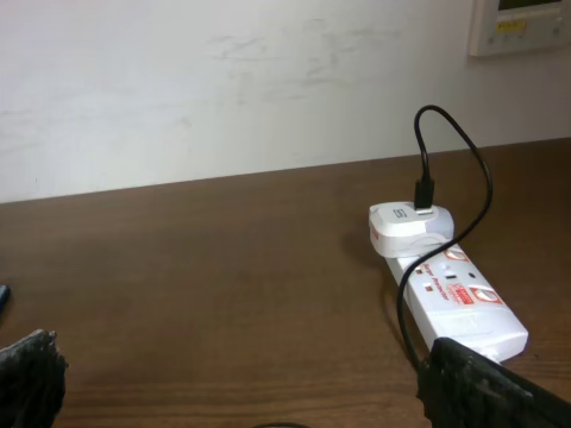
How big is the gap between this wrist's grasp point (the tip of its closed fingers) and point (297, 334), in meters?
0.24

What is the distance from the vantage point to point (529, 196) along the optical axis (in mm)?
491

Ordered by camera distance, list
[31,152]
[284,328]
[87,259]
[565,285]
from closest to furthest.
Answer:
[284,328]
[565,285]
[87,259]
[31,152]

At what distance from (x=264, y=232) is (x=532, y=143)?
0.45 meters

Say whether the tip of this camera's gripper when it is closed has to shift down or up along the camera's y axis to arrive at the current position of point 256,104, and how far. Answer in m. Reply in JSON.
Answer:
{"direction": "up", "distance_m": 0.198}

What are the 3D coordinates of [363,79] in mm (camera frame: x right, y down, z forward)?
(110, -194, 568)

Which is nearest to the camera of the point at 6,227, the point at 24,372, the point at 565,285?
the point at 24,372

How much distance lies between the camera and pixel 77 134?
22.23 inches

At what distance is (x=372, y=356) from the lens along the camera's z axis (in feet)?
0.99

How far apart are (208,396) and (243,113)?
0.41 meters

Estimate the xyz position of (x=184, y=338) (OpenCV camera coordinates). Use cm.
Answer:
(-8.8, 10.8, 32.7)

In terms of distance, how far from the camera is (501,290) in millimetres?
355

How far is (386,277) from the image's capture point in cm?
37.9

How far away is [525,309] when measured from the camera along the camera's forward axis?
0.33 metres

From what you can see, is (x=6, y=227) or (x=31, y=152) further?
(x=31, y=152)

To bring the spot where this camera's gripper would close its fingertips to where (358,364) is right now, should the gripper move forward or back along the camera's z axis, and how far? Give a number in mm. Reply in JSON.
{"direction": "forward", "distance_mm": 201}

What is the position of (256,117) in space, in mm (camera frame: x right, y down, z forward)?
(-45, -146, 580)

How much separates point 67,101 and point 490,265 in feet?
1.91

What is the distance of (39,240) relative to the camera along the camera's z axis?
488 mm

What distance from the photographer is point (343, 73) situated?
562 mm

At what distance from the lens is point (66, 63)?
51.5cm

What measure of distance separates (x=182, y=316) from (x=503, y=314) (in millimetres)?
260

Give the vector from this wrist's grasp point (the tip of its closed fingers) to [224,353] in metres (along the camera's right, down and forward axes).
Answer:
(-0.040, 0.079, 0.215)

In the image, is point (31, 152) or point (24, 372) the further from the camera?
point (31, 152)

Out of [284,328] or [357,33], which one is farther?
[357,33]

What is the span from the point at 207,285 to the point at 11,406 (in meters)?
0.32

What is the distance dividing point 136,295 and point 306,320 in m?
0.17
